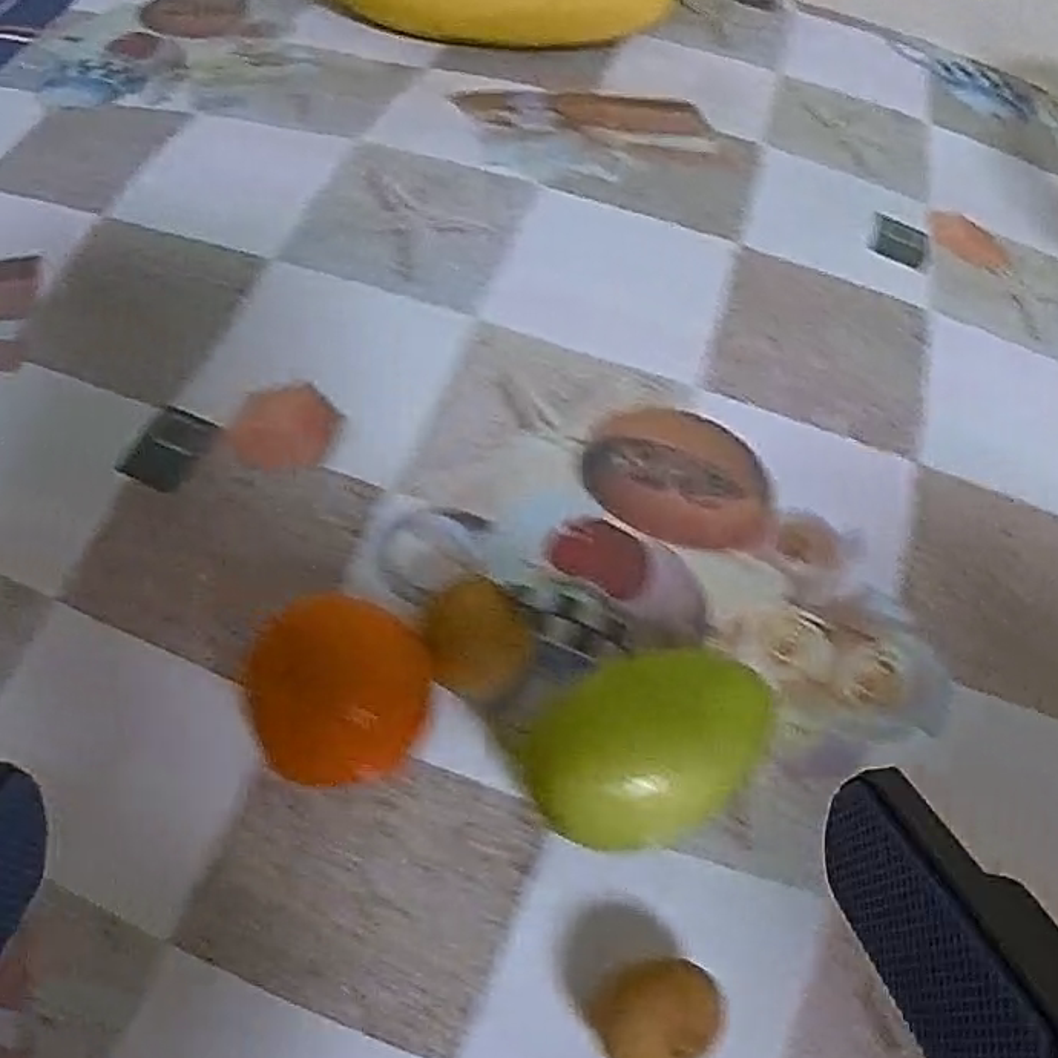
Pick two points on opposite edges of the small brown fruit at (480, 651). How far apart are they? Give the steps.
Actual size: about 2.5 cm
Edges: (449, 588), (502, 694)
Size in the image = sqrt((502 - 449)^2 + (694 - 588)^2) = 119 px
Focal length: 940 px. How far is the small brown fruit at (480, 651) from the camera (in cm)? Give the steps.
Depth = focal length * actual size / size in the image = 940 * 2.5 / 119 = 19.7 cm
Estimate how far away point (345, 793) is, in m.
0.20
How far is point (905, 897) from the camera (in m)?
0.09
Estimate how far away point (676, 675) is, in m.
0.18
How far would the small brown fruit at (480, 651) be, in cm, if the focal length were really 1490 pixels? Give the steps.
Depth = focal length * actual size / size in the image = 1490 * 2.5 / 119 = 31.3 cm
